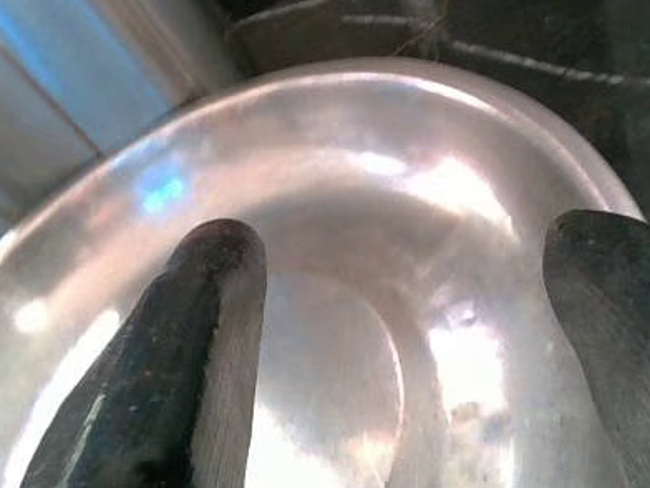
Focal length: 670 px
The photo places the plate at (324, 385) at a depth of 16.1 cm.
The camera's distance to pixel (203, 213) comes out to 20.9 cm.
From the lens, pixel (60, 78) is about 21.0 cm away.
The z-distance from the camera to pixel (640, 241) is 8.0 cm.
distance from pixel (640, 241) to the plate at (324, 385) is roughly 9.6 cm
